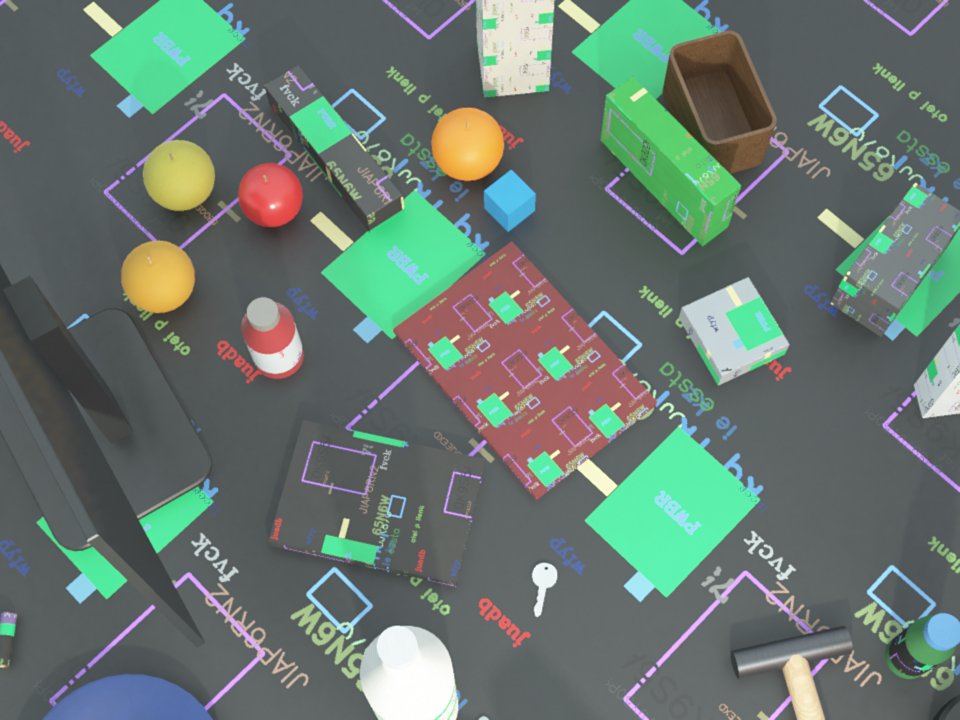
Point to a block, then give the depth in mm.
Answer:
(509, 200), 1524 mm

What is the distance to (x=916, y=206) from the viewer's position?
1478 mm

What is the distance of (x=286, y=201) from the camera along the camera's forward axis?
1513mm

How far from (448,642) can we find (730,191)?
52.6 centimetres

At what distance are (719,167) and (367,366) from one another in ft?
1.347

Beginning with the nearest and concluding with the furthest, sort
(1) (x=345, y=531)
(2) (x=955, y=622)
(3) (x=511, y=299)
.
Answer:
(2) (x=955, y=622)
(1) (x=345, y=531)
(3) (x=511, y=299)

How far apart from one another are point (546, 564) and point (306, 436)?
10.63 inches

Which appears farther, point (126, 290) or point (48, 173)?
point (48, 173)

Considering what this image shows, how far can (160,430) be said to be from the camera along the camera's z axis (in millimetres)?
1465

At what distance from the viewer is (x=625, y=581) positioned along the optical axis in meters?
1.413

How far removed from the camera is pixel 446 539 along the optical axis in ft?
4.643

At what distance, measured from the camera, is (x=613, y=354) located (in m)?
1.490

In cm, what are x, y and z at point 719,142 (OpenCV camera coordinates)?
(24.7, -22.4, 150.5)

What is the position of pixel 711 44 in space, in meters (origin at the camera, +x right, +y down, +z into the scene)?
(0.248, -0.338, 1.564)

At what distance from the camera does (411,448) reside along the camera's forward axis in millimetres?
1450

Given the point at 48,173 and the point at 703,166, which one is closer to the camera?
the point at 703,166

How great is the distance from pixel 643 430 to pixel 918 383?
11.05 inches

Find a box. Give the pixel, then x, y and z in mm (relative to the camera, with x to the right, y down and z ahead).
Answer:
[897,259], at (416, -100, 1456)

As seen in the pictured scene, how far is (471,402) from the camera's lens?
4.830 ft
